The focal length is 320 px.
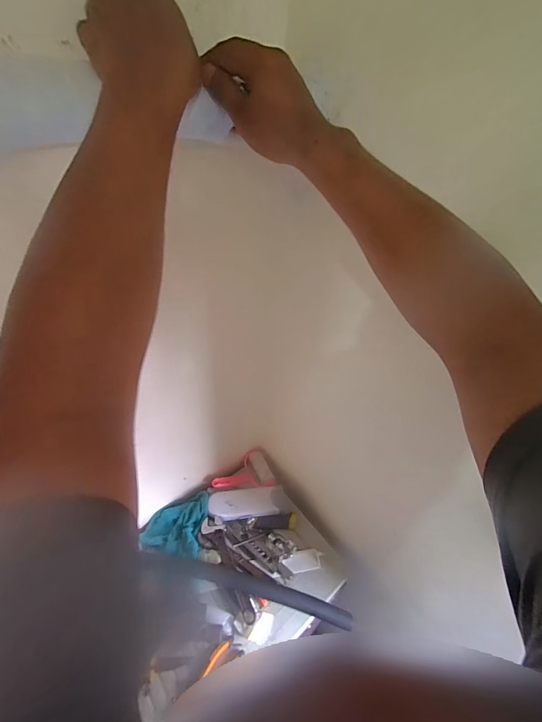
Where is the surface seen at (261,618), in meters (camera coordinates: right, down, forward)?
(-0.020, 0.547, 0.681)

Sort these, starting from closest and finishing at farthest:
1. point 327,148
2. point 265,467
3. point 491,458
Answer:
1. point 491,458
2. point 327,148
3. point 265,467

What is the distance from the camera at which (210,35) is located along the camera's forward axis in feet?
1.216

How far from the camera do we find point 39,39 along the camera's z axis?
0.293m

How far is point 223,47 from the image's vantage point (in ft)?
1.033

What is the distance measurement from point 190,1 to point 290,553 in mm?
972

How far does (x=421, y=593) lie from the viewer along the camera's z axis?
27.61 inches

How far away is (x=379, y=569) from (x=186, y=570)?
45.8 centimetres

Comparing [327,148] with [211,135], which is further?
[211,135]

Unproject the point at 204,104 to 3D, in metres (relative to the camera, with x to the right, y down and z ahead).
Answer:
(-0.072, -0.279, 0.349)

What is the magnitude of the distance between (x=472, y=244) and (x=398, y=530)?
0.722m

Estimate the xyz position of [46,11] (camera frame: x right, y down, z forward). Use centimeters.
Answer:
(-20.2, -31.4, 28.7)

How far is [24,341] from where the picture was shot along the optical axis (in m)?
0.188

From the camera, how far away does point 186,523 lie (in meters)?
0.813

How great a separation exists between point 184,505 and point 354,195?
0.817 meters

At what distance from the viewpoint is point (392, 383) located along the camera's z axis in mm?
739

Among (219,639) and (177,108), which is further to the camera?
(219,639)

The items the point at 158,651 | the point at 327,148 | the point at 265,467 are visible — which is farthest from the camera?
the point at 265,467

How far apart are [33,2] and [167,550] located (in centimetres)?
90.4

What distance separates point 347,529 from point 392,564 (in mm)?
133

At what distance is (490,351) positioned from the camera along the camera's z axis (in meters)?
0.249

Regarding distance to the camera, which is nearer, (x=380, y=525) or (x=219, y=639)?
(x=219, y=639)

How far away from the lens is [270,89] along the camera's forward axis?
0.292m
